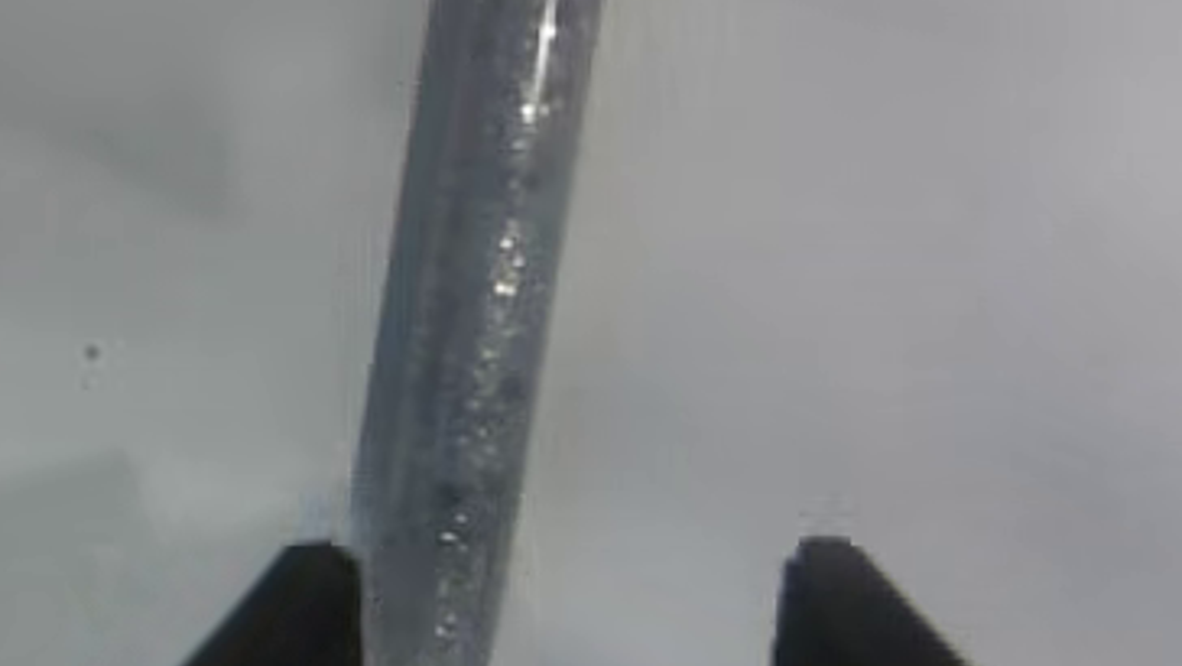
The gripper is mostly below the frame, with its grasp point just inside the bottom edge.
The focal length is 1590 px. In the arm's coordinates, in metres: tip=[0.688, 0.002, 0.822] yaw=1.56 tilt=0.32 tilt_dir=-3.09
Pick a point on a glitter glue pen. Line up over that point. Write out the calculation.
Glitter glue pen: at (491, 287)
Going straight down, the gripper lands at: (572, 494)
Offset right in the image ≈ -0.008 m
Offset up in the image ≈ 0.023 m
Image right, in the arm's axes = (cos(yaw), sin(yaw)) = (cos(1.56), sin(1.56)) = (0.011, 1.000)
Image up, in the arm's axes = (-sin(yaw), cos(yaw)) = (-1.000, 0.011)
Move = offset right × image right + offset up × image up = -0.008 × (0.011, 1.000) + 0.023 × (-1.000, 0.011) = (-0.023, -0.008) m
Goal = tip + move = (0.688, 0.002) + (-0.023, -0.008) = (0.665, -0.006) m
Distance to move = √((-0.023)² + (-0.008)²) = 0.024 m
Lined up already (within 0.02 m)? 0.024 ≥ 0.02, so no
